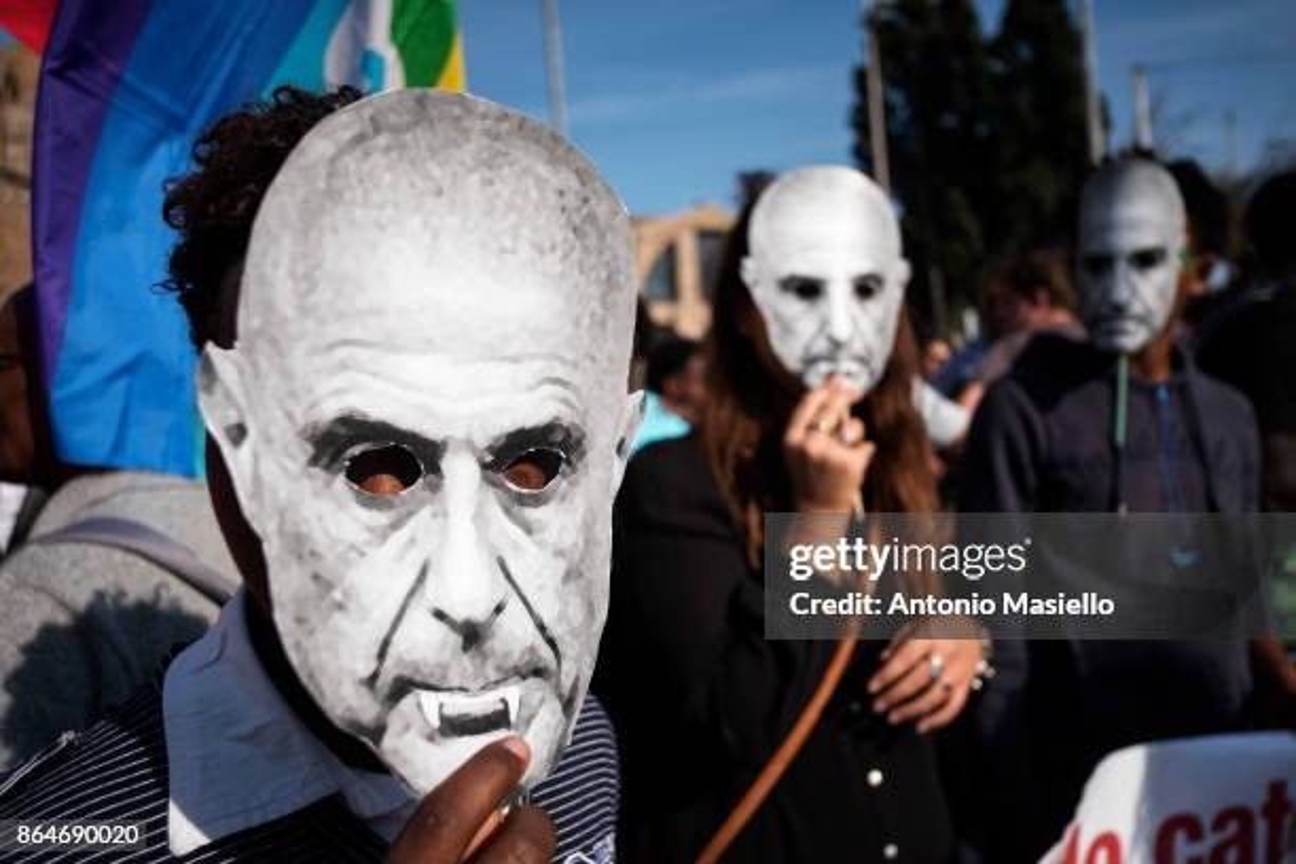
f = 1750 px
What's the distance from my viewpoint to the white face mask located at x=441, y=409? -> 27.9 in
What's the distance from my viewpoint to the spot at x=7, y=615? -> 34.7 in
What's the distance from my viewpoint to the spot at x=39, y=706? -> 34.1 in
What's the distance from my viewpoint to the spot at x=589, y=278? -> 29.0 in
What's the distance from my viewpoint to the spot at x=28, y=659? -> 34.3 in
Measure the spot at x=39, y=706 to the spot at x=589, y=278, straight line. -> 14.4 in
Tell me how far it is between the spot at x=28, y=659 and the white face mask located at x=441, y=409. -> 12.0 in
